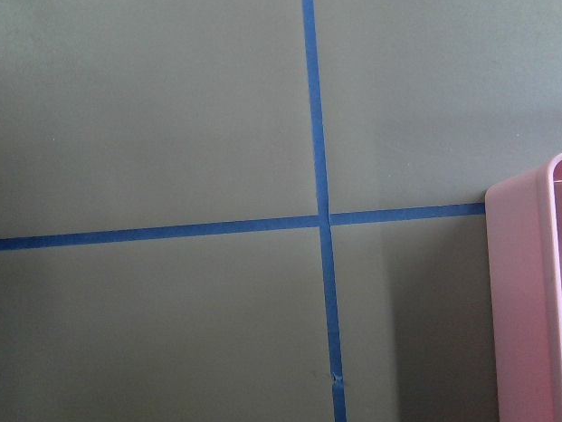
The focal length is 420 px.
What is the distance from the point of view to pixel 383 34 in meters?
0.367

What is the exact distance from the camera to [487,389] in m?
0.350

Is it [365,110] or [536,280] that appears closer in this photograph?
[536,280]

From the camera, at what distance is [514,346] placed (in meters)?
0.313

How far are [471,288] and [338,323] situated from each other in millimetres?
116

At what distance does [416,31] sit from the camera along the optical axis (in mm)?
367

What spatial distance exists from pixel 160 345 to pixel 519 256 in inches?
11.28

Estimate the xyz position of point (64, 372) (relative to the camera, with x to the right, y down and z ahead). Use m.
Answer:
(-0.181, 0.136, 0.350)

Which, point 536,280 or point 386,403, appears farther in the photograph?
point 386,403

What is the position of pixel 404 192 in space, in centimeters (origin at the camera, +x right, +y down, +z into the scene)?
(10.6, -1.6, 35.9)

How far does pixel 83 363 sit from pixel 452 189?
1.130 ft

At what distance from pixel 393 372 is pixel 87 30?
15.48 inches

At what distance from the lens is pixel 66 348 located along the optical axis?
35.1 centimetres

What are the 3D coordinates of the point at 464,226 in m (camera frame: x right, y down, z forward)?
(0.156, 0.013, 0.358)

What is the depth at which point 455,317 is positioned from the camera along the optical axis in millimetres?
354

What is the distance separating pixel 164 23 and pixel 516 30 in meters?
0.307

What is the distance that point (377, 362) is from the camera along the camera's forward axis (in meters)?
0.351

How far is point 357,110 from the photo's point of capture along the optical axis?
0.363 meters

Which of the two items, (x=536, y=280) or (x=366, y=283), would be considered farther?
(x=366, y=283)

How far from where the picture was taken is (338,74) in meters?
0.365

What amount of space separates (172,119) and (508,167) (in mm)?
291
